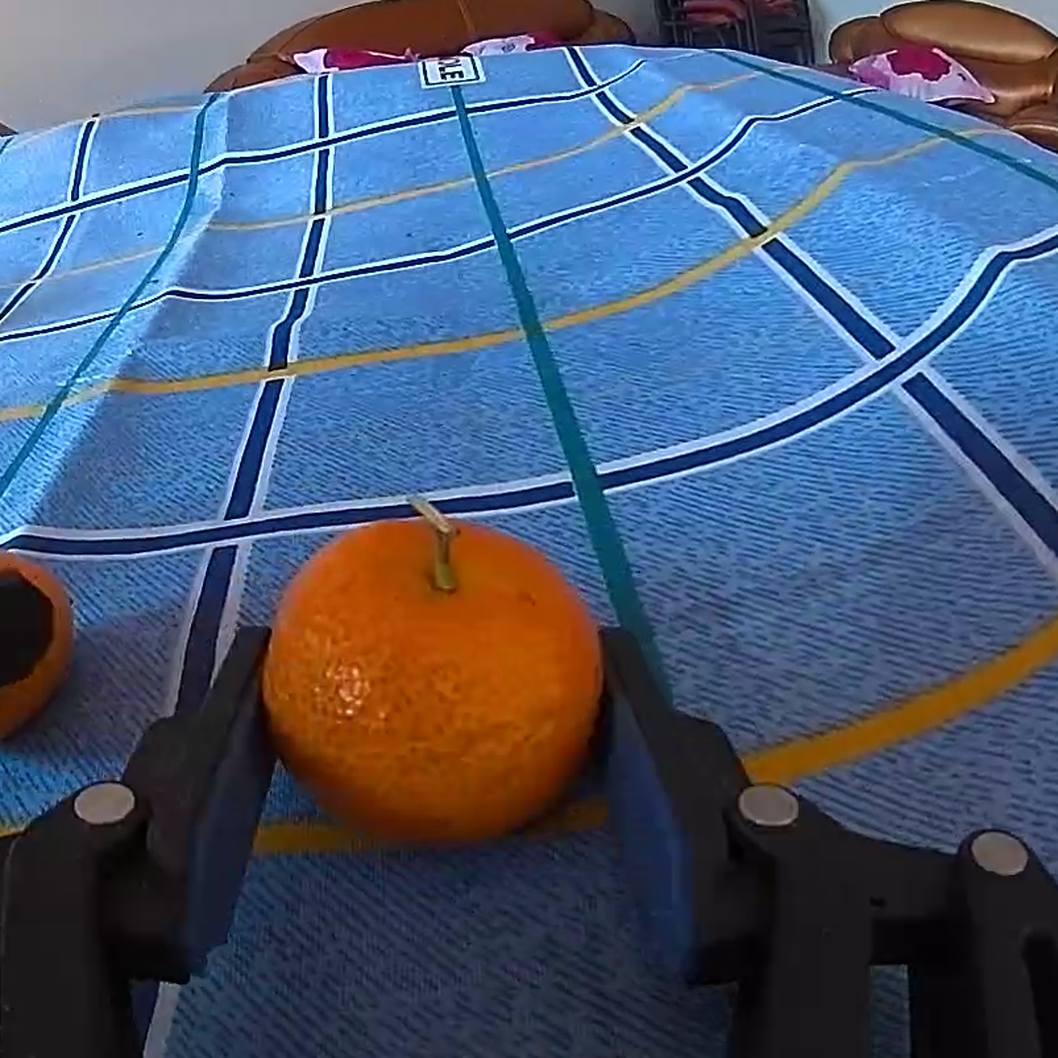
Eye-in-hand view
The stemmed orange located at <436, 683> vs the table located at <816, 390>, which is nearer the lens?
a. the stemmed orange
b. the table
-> a
